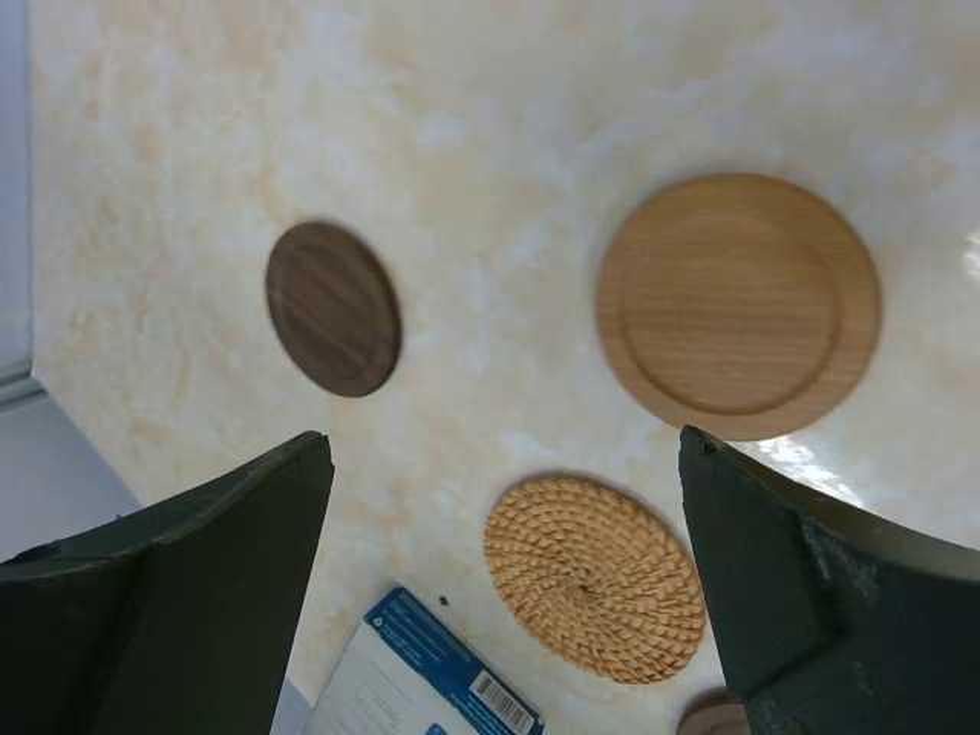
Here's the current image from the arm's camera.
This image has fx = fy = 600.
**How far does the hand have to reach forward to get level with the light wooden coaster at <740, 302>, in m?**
0.061

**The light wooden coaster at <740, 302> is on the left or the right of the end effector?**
right

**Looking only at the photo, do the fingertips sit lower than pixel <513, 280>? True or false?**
true

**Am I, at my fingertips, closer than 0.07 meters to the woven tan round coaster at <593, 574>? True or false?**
false

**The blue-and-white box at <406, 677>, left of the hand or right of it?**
left

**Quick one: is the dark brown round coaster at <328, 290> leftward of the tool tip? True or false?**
true

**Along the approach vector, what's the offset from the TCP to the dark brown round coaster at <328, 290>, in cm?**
13.7

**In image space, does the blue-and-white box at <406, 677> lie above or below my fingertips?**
below

